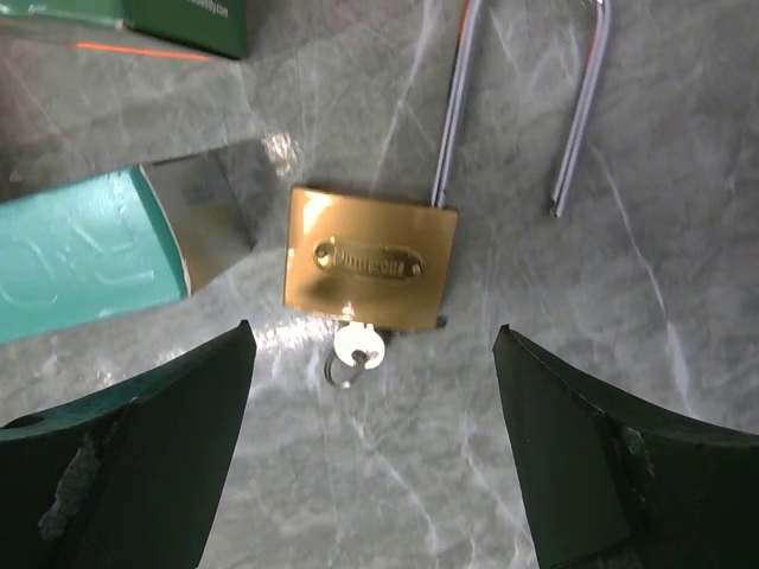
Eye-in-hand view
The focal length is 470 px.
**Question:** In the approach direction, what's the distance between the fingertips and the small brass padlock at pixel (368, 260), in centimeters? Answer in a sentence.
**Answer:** The small brass padlock at pixel (368, 260) is 2.6 centimeters ahead.

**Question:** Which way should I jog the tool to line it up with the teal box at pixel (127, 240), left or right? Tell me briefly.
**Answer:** Left, I think.

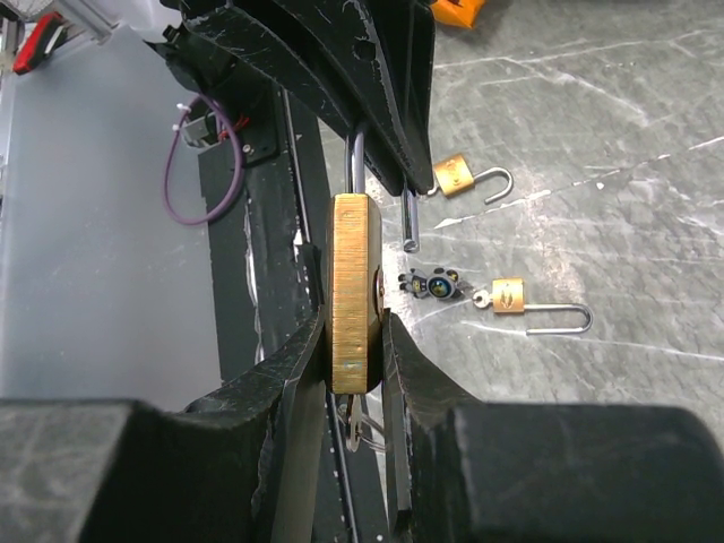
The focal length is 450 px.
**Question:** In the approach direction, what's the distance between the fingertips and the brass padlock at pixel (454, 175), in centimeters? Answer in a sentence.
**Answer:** The brass padlock at pixel (454, 175) is 26.9 centimeters ahead.

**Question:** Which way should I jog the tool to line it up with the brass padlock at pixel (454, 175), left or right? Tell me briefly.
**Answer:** Right, I think.

